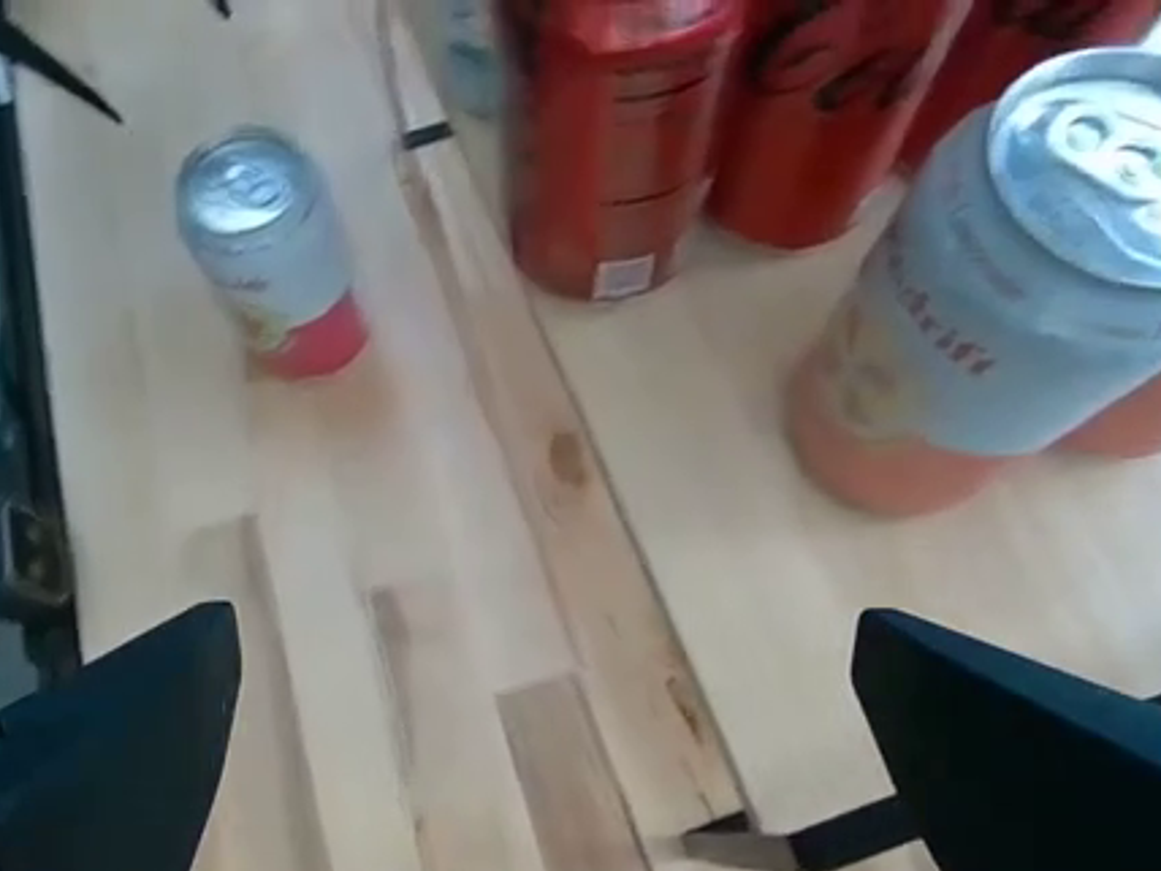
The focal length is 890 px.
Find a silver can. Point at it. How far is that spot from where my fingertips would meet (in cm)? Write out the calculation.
Where the fingertips would meet: pixel (572, 638), depth ≈ 10.9 cm
Silver can: pixel (1099, 213), depth ≈ 16.2 cm
Ahead = object depth − fingertip depth = 16.2 − 10.9 = 5.3 cm
Right of the fingertips ≈ 10.4 cm
Down from the fingertips ≈ -7.0 cm
Straight-line distance = √(ahead² + right² + down²) = √(5.3² + 10.4² + (-7.0)²) = 13.6 cm
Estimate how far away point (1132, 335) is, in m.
0.167
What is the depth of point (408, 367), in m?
0.461
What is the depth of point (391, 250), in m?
0.487
